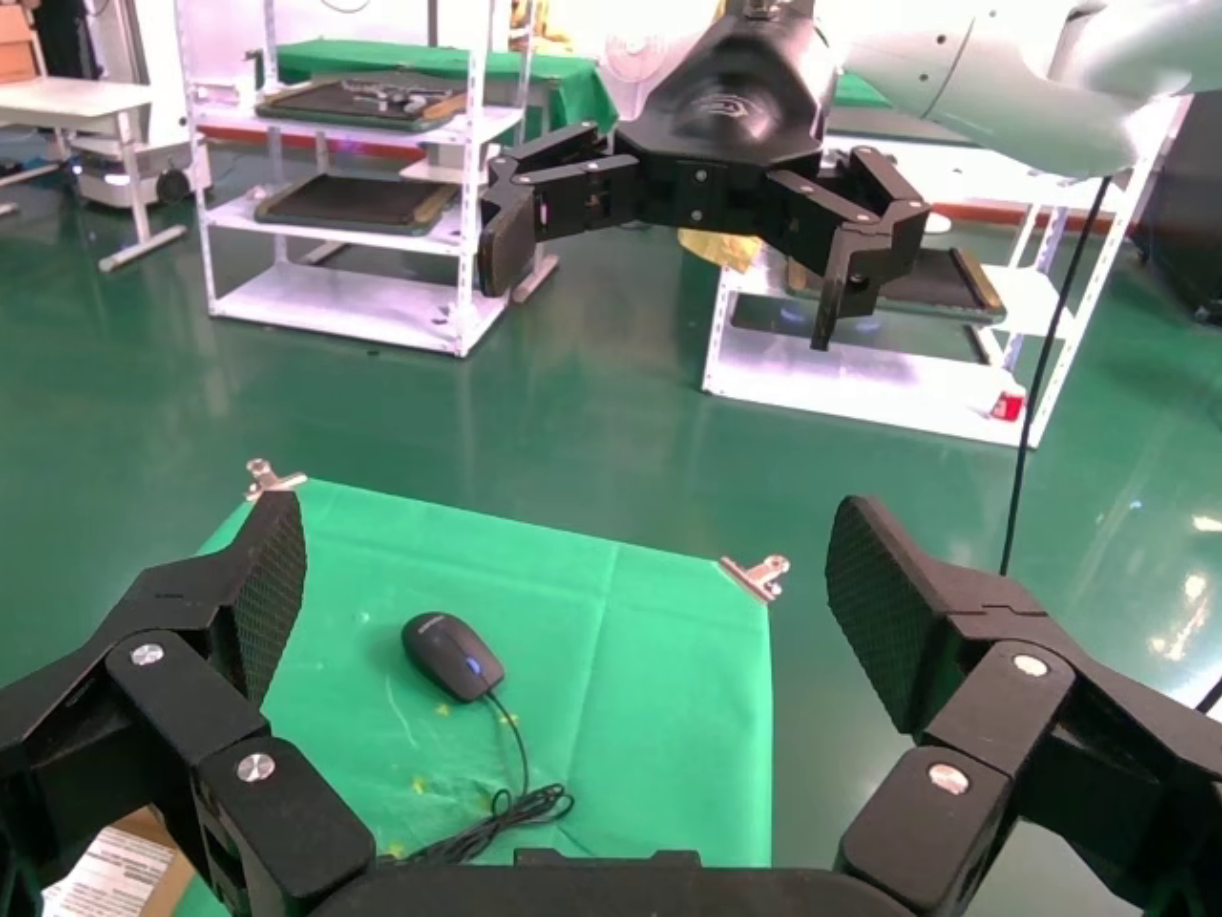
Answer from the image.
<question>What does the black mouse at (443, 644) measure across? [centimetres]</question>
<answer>Approximately 5.3 centimetres</answer>
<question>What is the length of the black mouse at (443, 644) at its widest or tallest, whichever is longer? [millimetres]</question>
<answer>Approximately 94 millimetres</answer>
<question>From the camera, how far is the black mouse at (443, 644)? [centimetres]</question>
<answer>Approximately 72.9 centimetres</answer>
